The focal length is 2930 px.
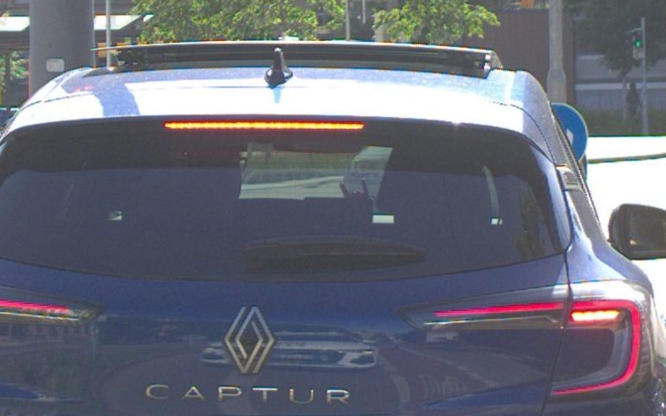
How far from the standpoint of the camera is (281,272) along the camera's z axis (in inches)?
218

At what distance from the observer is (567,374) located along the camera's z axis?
5.63 meters

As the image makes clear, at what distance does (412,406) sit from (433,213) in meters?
0.44

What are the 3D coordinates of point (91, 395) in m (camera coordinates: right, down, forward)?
(-0.46, 0.35, 5.59)

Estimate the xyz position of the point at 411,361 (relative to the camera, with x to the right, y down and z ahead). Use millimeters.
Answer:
(147, 286, 5512)

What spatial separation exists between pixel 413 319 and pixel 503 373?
199mm

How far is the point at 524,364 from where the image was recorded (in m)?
5.58

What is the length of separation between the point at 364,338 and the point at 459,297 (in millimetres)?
213

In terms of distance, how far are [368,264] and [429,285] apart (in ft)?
0.41

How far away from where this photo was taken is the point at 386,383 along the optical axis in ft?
18.3

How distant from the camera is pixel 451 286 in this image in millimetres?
5552

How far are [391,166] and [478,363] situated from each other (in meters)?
0.41

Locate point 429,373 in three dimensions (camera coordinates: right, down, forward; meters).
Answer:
(0.18, 0.31, 5.57)

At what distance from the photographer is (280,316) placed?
5.54 meters

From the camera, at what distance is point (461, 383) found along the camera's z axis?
18.3 feet

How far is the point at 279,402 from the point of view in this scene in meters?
5.53

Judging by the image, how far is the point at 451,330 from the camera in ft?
18.2

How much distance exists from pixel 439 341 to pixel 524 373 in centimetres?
18
